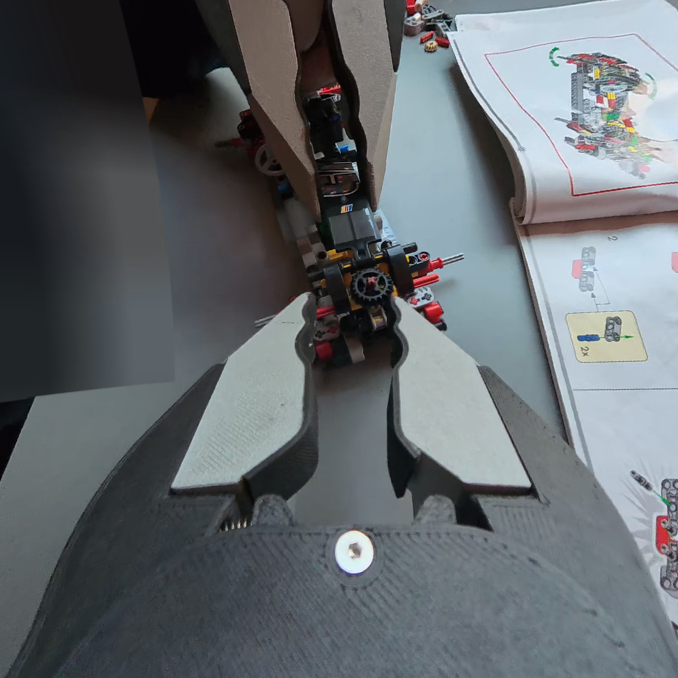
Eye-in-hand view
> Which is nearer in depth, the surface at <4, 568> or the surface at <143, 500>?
surface at <143, 500>
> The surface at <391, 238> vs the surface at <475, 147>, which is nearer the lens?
surface at <391, 238>
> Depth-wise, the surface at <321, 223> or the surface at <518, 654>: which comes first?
surface at <518, 654>
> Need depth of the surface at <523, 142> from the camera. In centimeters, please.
20.5
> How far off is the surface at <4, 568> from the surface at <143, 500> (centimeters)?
20.2
